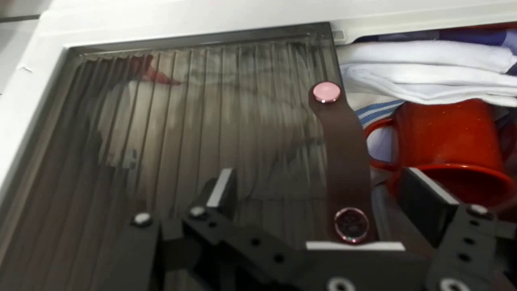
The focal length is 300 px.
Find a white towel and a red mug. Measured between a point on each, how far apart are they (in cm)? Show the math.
White towel: pixel (489, 57), depth ~ 21.2 cm
Red mug: pixel (446, 142), depth ~ 23.2 cm
Offset across the image ~ 6.2 cm
Depth offset = 23.2 - 21.2 = 2.0 cm
Total distance = sqrt(offset across the image**2 + depth offset**2) = sqrt(6.2**2 + 2.0**2) = 6.5 cm
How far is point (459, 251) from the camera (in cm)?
8.6
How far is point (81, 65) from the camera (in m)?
0.230
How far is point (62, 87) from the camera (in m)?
0.218
